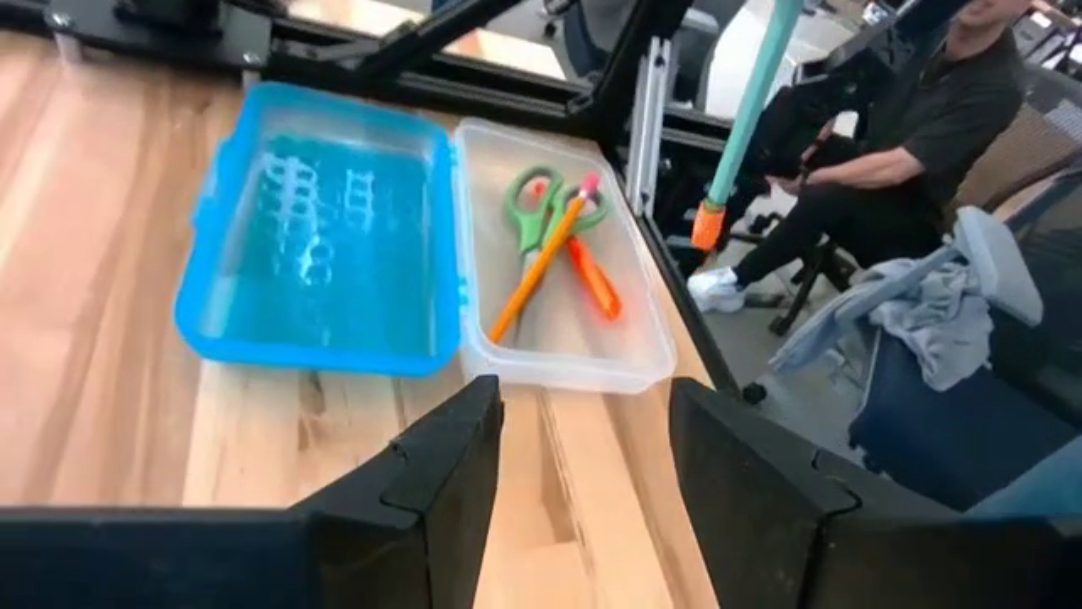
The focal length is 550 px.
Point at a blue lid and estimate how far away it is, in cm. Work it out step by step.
Pixel: (322, 285)
Opposite edges: (194, 217), (453, 240)
Span in pixels = sqrt((453 - 194)^2 + (240 - 217)^2) = 260 px
Physical span ≈ 14.3 cm
Depth = focal length * physical span / span in pixels = 550 * 14.3 / 260 = 30.2 cm
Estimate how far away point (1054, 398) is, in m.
1.095
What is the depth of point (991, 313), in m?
1.119
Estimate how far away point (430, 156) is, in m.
0.428
